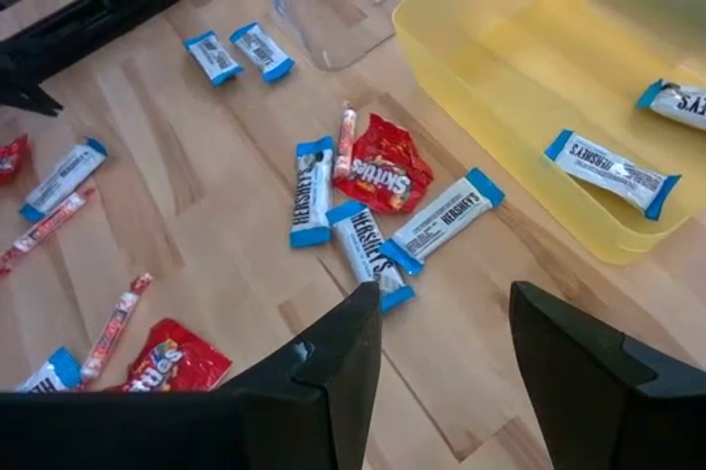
lens-to-red packet at (387, 182) distance: 32.5cm
the red packet at (387, 182) L-R distance from jaws: 3.2cm left
wrist-cam end effector alignment to the smooth translucent yellow plastic tray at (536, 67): 9.3cm right / 6.0cm up
gripper advance to level with the smooth translucent yellow plastic tray: 29.3cm
